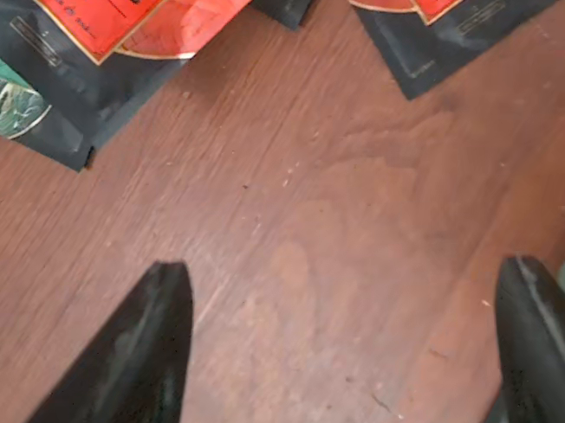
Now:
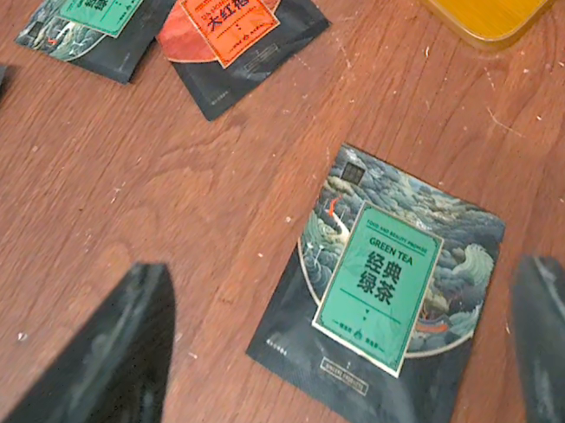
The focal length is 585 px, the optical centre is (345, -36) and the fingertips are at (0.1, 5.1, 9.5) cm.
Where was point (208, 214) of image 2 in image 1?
[411, 230]
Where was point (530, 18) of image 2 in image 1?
out of view
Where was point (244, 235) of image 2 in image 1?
[463, 270]
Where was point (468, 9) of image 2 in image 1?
out of view
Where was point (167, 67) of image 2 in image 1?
[348, 12]
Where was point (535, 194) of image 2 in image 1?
out of view
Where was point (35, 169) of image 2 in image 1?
[189, 123]
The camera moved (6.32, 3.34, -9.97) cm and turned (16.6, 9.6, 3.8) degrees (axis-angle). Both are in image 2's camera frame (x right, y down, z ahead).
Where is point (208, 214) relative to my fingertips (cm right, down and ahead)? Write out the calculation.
In image 1: (411, 230)
Lens distortion: small
Without the rotation = (411, 230) rotated by (-16.6, -9.6, -3.8) degrees = (343, 467)
Shift in y = 467 - 214 = 253 px
Pixels from centre = 467 - (-36) = 503 px
Depth = (focal length · move down - pixels from centre · move ahead) / shift = (585 · 3.34 - 503 · (-9.97)) / 253 = (1953.9 - (-5014.91)) / 253 = 6968.81 / 253 = 27.5 cm
Right of the camera ≈ -6.4 cm
Down from the camera ≈ 11.0 cm
Offset = (right, down, depth) - fingertips = (-6.4, 11.0, 27.5) - (0.1, 5.1, 9.5) = (-6.5, 5.9, 18.0) cm
Between the fingers? no
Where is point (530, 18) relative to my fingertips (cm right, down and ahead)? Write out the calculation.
In image 1: out of view, so can't triangulate
Estimated depth ≈ 29.6 cm
Right of the camera = (x - centre x) · depth / focal length = (530 - 345) · 29.6 / 585 = 9.4 cm
Down from the camera = (y - centre y) · depth / focal length = (18 - (-36)) · 29.6 / 585 = 2.7 cm
Offset = (right, down, depth) - fingertips = (9.4, 2.7, 29.6) - (0.1, 5.1, 9.5) = (9.3, -2.4, 20.1) cm
Between the fingers? no
